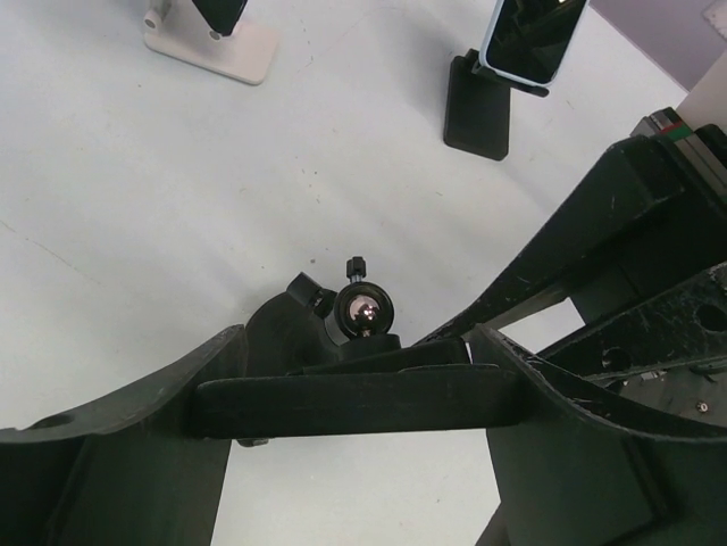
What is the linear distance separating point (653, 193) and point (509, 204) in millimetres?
342

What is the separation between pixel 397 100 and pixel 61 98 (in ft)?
0.985

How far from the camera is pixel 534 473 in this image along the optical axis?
9.4 centimetres

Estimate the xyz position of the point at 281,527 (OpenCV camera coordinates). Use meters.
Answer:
(-0.062, 0.181, 0.318)

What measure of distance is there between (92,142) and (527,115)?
1.414 ft

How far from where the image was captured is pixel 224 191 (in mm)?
380

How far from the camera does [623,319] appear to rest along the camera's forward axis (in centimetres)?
14.1

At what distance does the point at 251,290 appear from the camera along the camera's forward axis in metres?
0.362

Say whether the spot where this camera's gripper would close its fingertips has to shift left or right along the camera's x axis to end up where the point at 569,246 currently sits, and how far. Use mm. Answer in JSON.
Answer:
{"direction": "right", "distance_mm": 68}

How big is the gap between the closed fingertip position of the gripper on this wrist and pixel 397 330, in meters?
0.237

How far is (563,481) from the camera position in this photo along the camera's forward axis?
0.080 m

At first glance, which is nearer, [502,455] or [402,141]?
[502,455]

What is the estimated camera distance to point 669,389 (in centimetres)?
43.1

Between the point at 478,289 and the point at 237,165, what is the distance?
0.245m

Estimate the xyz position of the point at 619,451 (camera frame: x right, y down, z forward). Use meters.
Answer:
(0.035, 0.024, 0.062)

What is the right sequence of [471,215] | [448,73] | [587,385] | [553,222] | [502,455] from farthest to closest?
1. [448,73]
2. [471,215]
3. [553,222]
4. [502,455]
5. [587,385]

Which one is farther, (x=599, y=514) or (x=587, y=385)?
(x=587, y=385)

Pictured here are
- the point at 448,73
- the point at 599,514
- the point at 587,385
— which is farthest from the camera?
the point at 448,73

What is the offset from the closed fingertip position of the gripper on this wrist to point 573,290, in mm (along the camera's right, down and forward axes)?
(76, -13, 10)

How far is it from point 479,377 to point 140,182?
0.355 metres

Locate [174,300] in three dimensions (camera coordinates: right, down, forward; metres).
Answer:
(-0.150, 0.019, 0.344)

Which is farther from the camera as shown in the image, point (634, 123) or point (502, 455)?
point (634, 123)

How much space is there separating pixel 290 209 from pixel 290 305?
0.291 ft

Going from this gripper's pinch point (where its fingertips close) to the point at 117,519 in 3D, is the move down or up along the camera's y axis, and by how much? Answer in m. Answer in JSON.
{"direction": "down", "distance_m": 0.021}

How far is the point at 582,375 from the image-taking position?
0.516ft

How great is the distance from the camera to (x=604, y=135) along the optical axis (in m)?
0.514

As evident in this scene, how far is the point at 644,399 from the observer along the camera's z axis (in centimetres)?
42.2
